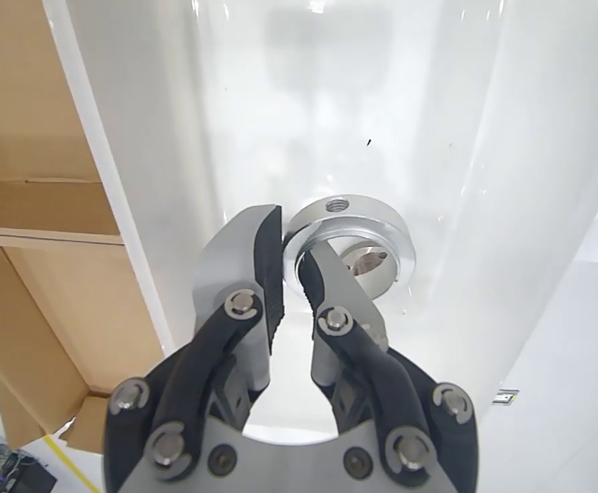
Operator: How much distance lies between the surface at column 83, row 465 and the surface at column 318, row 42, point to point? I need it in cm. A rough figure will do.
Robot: approximately 364 cm
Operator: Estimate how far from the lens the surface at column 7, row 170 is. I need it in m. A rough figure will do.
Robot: approximately 0.24 m
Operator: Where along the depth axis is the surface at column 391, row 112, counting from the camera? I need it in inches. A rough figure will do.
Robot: approximately 8 in
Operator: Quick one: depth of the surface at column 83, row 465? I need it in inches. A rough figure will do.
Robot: approximately 102 in
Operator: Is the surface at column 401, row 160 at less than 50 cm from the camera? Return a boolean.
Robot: true
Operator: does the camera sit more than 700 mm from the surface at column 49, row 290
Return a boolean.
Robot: false
